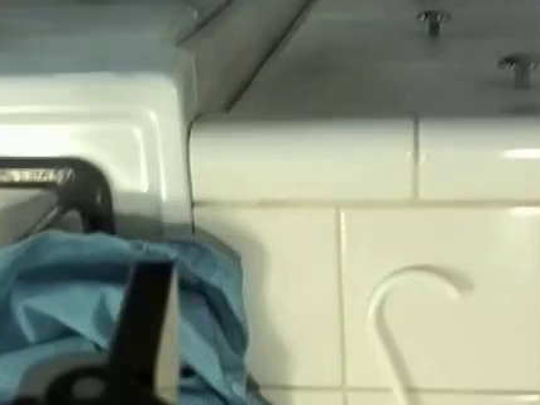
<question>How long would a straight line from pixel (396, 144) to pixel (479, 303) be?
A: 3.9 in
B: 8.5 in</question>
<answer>A</answer>
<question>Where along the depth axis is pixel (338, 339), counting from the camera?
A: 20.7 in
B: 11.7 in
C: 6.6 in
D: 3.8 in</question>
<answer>A</answer>
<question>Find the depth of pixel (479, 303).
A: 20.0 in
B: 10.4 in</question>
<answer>A</answer>
